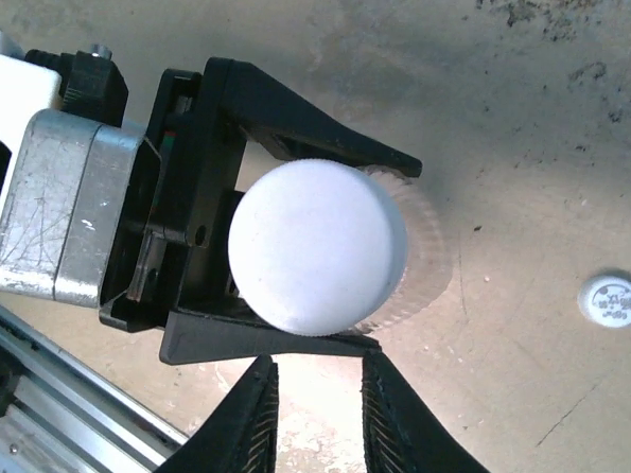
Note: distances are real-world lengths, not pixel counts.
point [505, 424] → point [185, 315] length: 22.5 centimetres
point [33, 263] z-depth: 8.7 centimetres
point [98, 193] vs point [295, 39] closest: Point [98, 193]
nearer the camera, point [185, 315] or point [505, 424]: Point [185, 315]
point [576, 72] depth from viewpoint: 26.0 centimetres
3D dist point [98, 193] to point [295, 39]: 26.7 centimetres
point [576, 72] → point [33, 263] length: 30.4 centimetres
